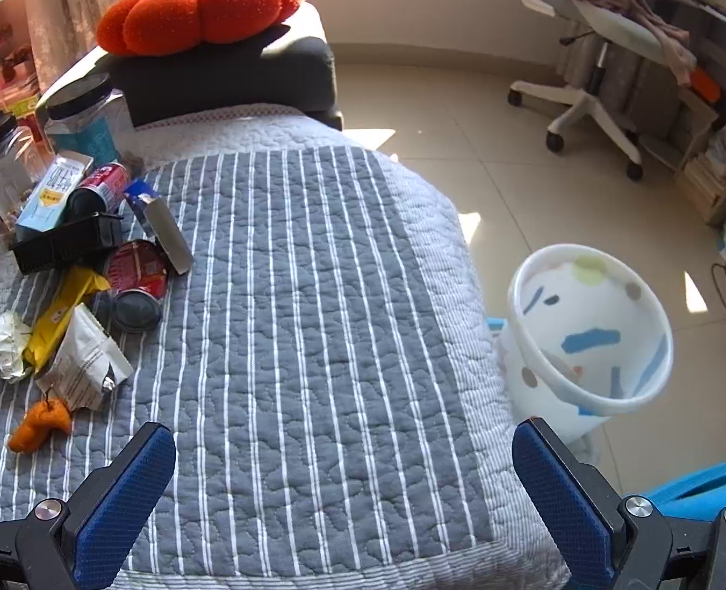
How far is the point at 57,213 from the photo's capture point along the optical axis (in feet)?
0.878

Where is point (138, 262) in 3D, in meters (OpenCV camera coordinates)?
(-0.216, -0.033, 0.303)

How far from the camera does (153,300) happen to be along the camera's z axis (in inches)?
11.06

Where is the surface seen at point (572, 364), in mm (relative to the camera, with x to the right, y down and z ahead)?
(265, 84, 397)

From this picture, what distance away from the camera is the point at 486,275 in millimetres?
750

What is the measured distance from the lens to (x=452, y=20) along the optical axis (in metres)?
1.227

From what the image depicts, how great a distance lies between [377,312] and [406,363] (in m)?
0.057

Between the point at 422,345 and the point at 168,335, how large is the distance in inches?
8.98

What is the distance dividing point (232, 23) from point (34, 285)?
45.3cm

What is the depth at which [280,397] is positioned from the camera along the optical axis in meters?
0.272

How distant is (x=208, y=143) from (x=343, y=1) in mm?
1194

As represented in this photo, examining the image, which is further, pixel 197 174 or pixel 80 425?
pixel 197 174

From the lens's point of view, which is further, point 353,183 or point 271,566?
point 353,183

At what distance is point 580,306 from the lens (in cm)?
36.9

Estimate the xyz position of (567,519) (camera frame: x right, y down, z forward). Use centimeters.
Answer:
(5.1, 5.3, 6.6)

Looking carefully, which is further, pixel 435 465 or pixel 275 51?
pixel 275 51

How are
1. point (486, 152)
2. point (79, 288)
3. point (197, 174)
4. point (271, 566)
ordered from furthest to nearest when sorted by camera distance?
point (486, 152), point (197, 174), point (79, 288), point (271, 566)

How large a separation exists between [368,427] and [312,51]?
0.556 meters

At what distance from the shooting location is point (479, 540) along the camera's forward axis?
215mm

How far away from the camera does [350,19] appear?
1203 mm

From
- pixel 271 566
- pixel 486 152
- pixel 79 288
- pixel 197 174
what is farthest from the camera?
pixel 486 152

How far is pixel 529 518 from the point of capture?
0.225 metres

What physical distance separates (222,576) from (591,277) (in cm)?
44.8
